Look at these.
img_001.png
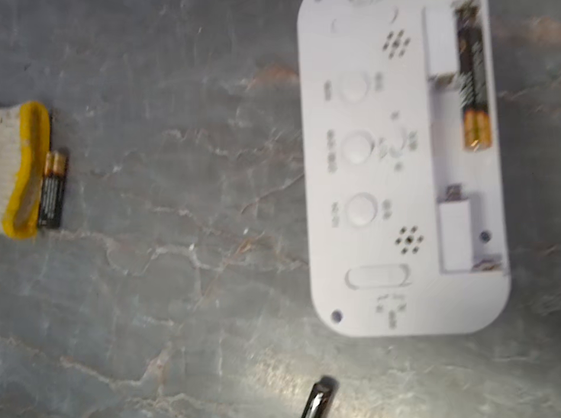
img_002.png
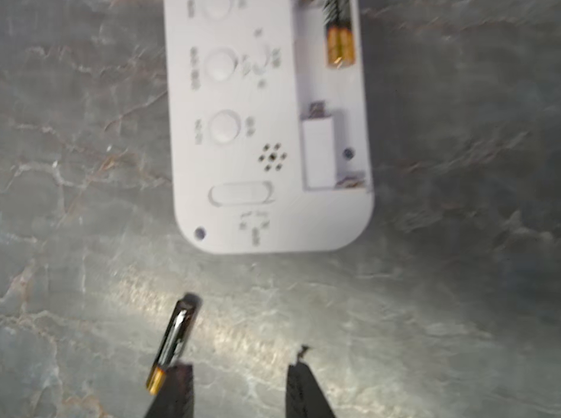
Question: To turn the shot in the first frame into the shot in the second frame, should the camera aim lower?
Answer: Yes

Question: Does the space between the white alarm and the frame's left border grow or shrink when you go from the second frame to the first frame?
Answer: Grow

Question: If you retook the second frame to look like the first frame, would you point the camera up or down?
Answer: Up

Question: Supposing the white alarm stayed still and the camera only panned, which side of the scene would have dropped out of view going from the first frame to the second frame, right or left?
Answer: Left

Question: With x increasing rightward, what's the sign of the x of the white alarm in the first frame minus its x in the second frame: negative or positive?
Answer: Positive

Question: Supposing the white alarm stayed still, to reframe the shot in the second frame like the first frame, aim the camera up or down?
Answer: Up

